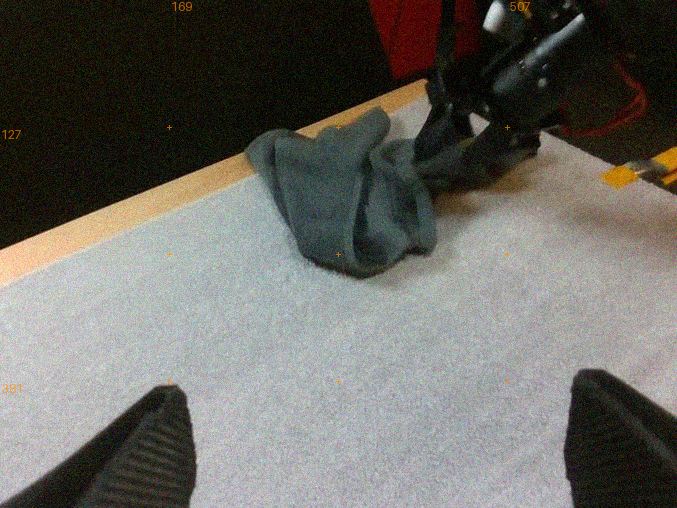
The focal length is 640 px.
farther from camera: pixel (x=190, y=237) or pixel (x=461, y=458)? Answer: pixel (x=190, y=237)
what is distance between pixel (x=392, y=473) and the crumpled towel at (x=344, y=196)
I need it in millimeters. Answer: 298
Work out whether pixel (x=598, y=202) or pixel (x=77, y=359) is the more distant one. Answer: pixel (x=598, y=202)
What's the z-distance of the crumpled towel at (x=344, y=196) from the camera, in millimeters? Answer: 653
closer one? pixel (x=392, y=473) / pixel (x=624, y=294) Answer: pixel (x=392, y=473)
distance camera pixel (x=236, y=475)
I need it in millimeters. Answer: 452
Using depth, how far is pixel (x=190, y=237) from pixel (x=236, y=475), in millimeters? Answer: 276
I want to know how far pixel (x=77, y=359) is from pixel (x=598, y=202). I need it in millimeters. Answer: 529
